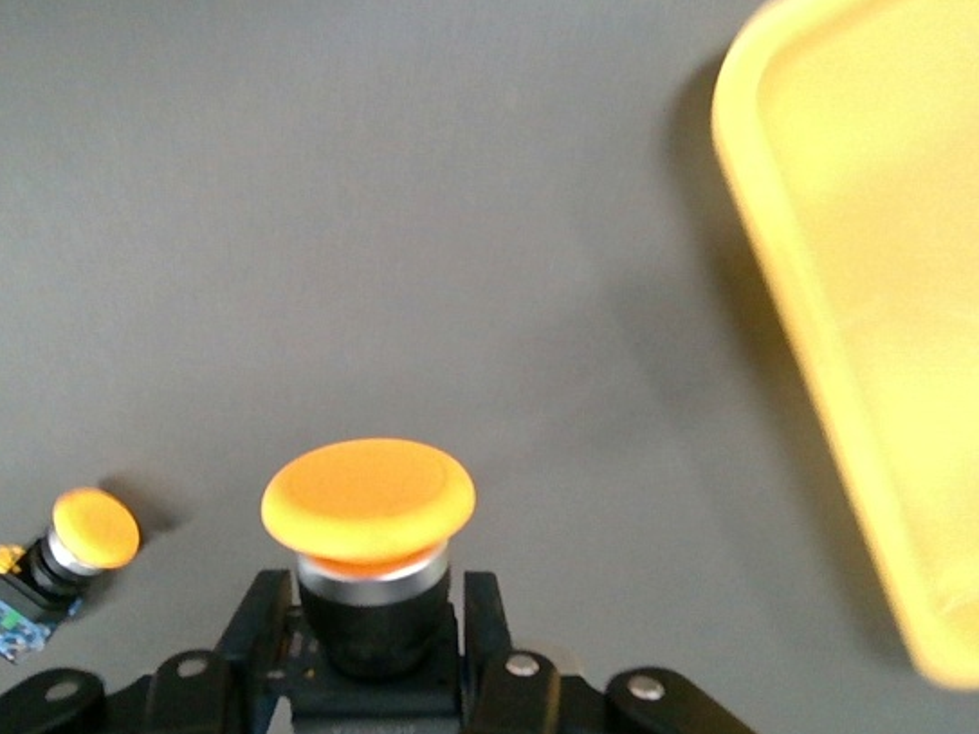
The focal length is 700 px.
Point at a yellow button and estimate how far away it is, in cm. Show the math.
Location: (372, 498)
Edge pixels: (262, 501), (475, 501)
Size in the image = 475 − 262 = 213 px
Actual size ≈ 3.8 cm
Distance = focal length × actual size / size in the image = 700 × 3.8 / 213 = 12.5 cm
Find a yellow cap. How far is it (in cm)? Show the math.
Location: (96, 525)
Edge pixels: (63, 495), (128, 560)
Size in the image = √((128 − 63)² + (560 − 495)²) = 92 px
Actual size ≈ 4.0 cm
Distance = focal length × actual size / size in the image = 700 × 4.0 / 92 = 30.4 cm
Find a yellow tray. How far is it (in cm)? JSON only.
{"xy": [848, 83], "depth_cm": 27.6}
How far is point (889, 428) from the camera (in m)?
0.321
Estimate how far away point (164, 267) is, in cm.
29.1
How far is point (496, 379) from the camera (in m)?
0.310
